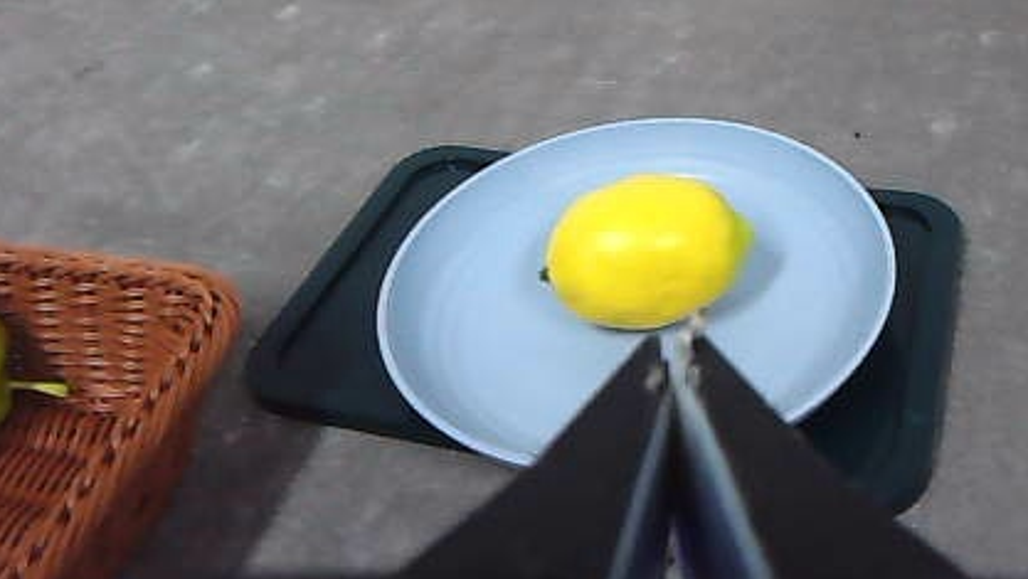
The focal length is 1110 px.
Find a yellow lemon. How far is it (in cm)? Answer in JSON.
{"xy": [647, 255], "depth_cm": 41.2}
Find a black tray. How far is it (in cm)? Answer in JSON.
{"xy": [336, 326], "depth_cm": 47.0}
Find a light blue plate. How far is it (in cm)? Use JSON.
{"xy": [819, 274], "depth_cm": 45.4}
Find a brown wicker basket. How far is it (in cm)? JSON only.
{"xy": [16, 471], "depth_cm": 41.9}
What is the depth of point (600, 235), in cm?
41.6
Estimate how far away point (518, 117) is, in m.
0.59
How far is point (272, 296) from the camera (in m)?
0.50
